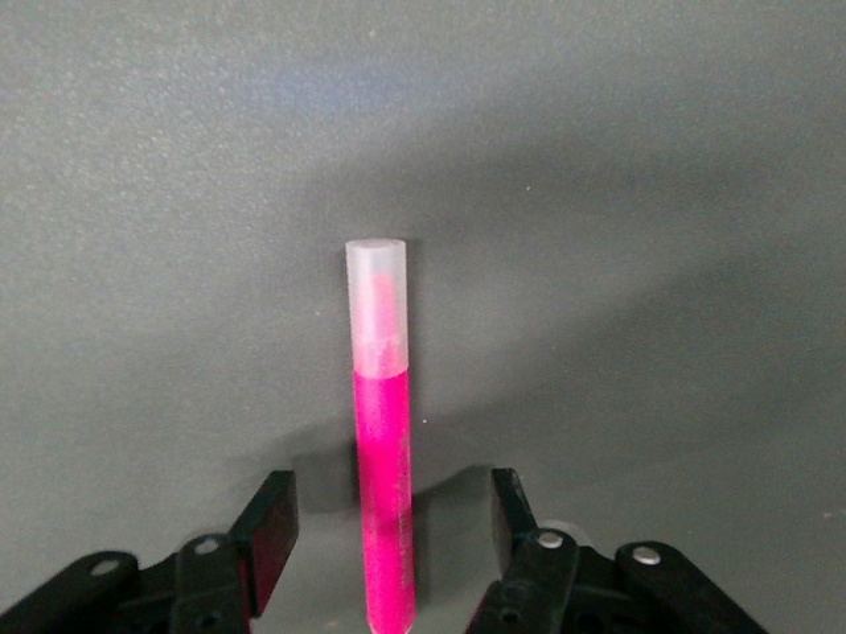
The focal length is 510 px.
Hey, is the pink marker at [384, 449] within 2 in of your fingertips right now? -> yes
